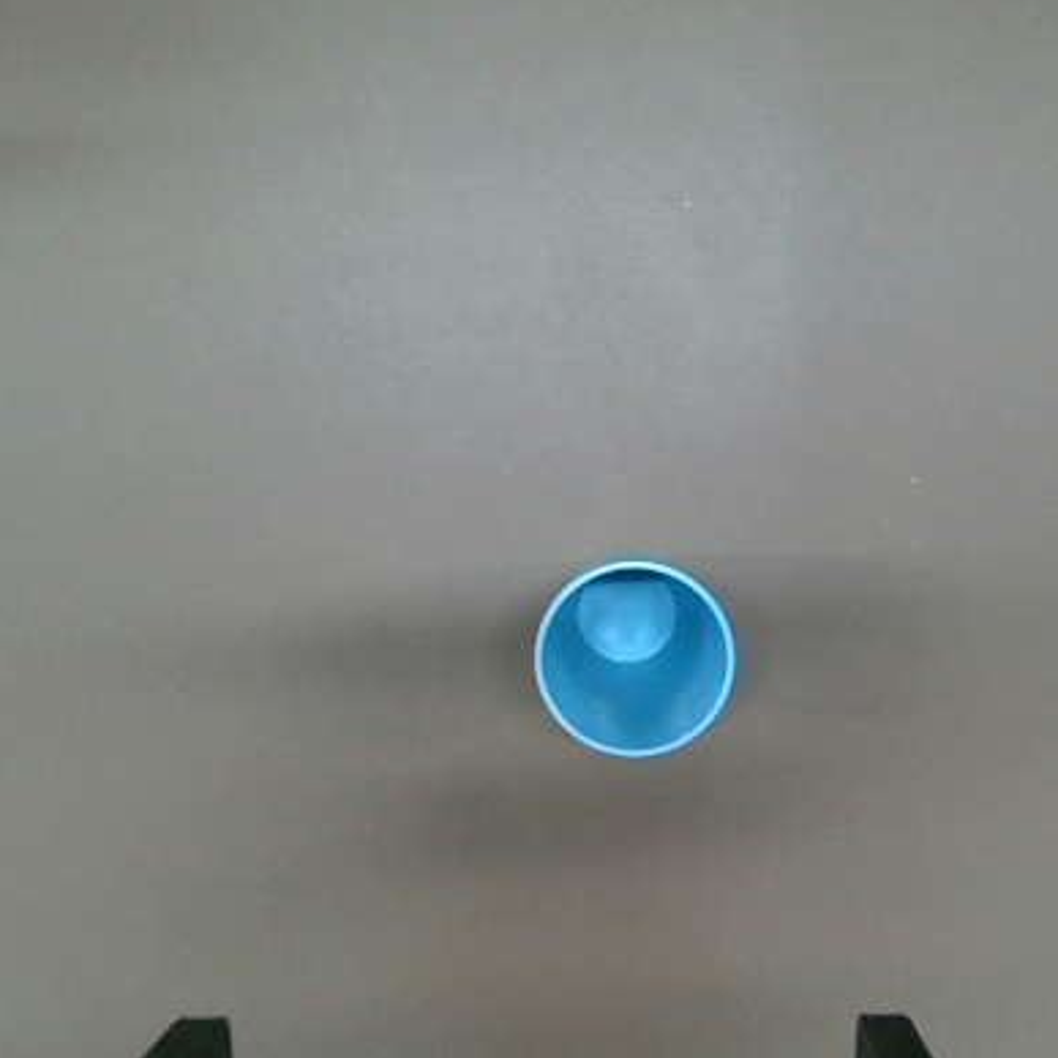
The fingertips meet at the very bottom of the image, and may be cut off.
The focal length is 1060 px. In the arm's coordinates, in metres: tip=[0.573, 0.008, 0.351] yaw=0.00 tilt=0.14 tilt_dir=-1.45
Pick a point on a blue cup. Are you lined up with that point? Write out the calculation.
Blue cup: at (633, 653)
Where the gripper would land: (579, 600)
Error right in the image ≈ 0.026 m
Error up in the image ≈ -0.027 m
Image right, in the arm's axes = (cos(yaw), sin(yaw)) = (cos(0.00), sin(0.00)) = (1.000, 0.000)
Image up, in the arm's axes = (-sin(yaw), cos(yaw)) = (0.000, 1.000)
Move = error right × image right + error up × image up = 0.026 × (1.000, 0.000) + (-0.027) × (0.000, 1.000) = (0.026, -0.027) m
New position = tip + move = (0.573, 0.008) + (0.026, -0.027) = (0.599, -0.019) m
Distance to move = √(0.026² + (-0.027)²) = 0.037 m
Lined up (within 0.02 m)? 0.037 ≥ 0.02, so no
